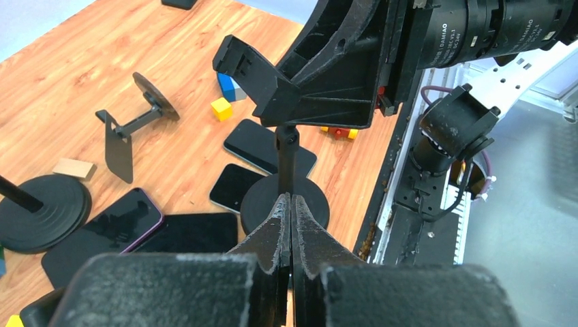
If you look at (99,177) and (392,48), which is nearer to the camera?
(392,48)

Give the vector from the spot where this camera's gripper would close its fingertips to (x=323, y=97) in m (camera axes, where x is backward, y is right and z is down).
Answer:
(-0.053, 0.021, -0.065)

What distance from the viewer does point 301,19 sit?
72.8 cm

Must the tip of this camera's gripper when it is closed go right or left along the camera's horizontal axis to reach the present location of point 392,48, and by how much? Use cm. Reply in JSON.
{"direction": "right", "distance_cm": 5.8}

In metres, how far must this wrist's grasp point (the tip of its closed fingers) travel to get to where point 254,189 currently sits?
0.230

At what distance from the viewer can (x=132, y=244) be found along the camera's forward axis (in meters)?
0.377

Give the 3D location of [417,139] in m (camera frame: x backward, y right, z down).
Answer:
(-0.526, 0.220, -0.048)

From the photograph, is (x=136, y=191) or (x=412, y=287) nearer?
(x=412, y=287)

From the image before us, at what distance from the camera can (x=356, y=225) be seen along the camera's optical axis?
1.437ft

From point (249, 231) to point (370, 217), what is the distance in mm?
197

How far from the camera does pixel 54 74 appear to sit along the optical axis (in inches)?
20.91

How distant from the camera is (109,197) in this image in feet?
1.390

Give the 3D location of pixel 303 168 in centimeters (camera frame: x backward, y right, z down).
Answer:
(-46.9, 1.5, 0.4)

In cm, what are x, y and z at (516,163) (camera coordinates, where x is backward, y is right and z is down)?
(-52.5, 39.9, -0.4)

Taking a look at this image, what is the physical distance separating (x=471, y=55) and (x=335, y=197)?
29.6 centimetres

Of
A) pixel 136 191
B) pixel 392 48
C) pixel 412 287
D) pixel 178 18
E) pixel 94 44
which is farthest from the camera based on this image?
pixel 178 18

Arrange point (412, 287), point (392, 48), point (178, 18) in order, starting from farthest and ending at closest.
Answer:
point (178, 18), point (392, 48), point (412, 287)

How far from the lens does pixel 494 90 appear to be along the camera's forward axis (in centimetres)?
37.0

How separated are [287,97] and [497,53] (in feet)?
0.483

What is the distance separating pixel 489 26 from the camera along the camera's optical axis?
184 millimetres

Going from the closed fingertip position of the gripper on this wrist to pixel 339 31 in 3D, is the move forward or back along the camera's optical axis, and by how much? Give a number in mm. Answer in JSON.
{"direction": "forward", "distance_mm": 26}

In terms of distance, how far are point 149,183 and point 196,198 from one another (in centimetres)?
7.6

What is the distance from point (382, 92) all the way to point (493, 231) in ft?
1.247

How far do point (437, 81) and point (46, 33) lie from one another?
0.801m

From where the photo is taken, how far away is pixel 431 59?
0.618 ft

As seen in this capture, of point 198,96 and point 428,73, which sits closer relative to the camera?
point 198,96

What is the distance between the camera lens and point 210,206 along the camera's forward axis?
432 millimetres
